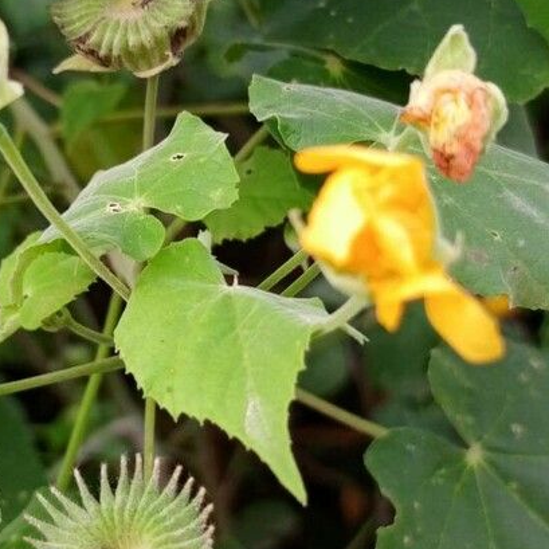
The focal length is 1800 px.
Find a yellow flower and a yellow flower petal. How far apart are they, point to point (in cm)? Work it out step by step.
Yellow flower: pixel (389, 242), depth ≈ 16.9 cm
Yellow flower petal: pixel (349, 157), depth ≈ 17.2 cm
Offset in the image plane ≈ 0.9 cm
Depth offset = 17.2 − 16.9 = 0.3 cm
Total distance = √(offset in the image plane² + depth offset²) = √(0.9² + 0.3²) = 0.9 cm
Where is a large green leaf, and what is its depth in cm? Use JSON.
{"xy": [404, 7], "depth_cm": 26.6}
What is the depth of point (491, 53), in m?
0.259
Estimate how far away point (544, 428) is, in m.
0.255
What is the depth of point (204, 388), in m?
0.190
